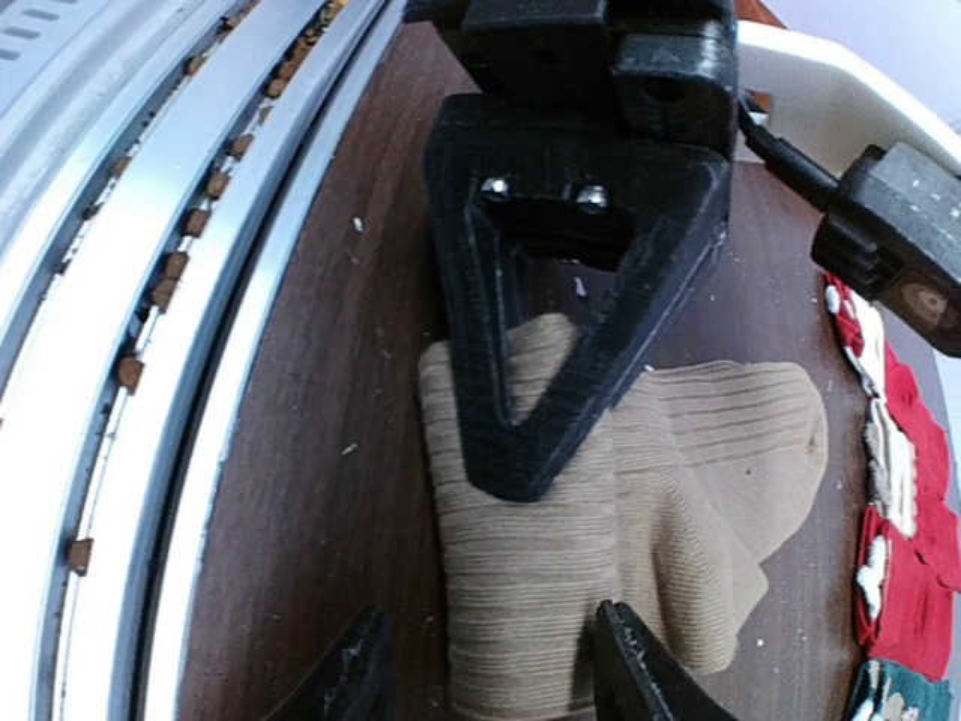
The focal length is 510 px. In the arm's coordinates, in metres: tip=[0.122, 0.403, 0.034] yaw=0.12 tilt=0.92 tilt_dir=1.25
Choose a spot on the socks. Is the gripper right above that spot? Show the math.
Socks: at (601, 541)
Going straight down, the gripper lands at: (482, 628)
Offset right in the picture ≈ 0.021 m
Offset up in the picture ≈ 0.018 m
Picture right, in the arm's axes = (cos(yaw), sin(yaw)) = (cos(0.12), sin(0.12)) = (0.993, 0.120)
Picture up, in the arm's axes = (-sin(yaw), cos(yaw)) = (-0.120, 0.993)
Move = offset right · picture right + offset up · picture up = 0.021 · (0.993, 0.120) + 0.018 · (-0.120, 0.993) = (0.019, 0.020) m
Goal = tip + move = (0.122, 0.403) + (0.019, 0.020) = (0.141, 0.423) m
Distance to move = √(0.019² + 0.020²) = 0.028 m
Lined up (within 0.02 m)? 0.028 ≥ 0.02, so no
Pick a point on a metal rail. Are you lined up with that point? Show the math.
Metal rail: at (180, 301)
Going straight down, the gripper lands at: (482, 628)
Offset right in the picture ≈ -0.071 m
Offset up in the picture ≈ 0.070 m
Picture right, in the arm's axes = (cos(yaw), sin(yaw)) = (cos(0.12), sin(0.12)) = (0.993, 0.120)
Picture up, in the arm's axes = (-sin(yaw), cos(yaw)) = (-0.120, 0.993)
Move = offset right · picture right + offset up · picture up = -0.071 · (0.993, 0.120) + 0.070 · (-0.120, 0.993) = (-0.079, 0.061) m
Goal = tip + move = (0.122, 0.403) + (-0.079, 0.061) = (0.043, 0.464) m
Distance to move = √((-0.079)² + 0.061²) = 0.100 m
Lined up (within 0.02 m)? 0.100 ≥ 0.02, so no
